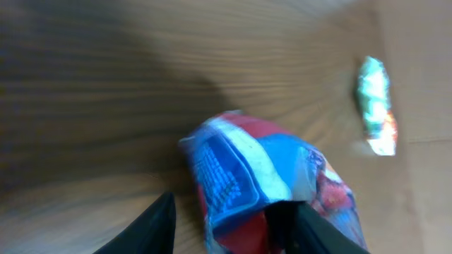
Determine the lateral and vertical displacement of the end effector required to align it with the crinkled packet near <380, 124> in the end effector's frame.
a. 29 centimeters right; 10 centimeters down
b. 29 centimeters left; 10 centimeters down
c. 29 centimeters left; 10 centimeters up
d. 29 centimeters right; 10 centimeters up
a.
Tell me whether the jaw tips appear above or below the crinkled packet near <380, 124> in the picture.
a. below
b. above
a.
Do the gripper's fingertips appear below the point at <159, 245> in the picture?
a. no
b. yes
a.
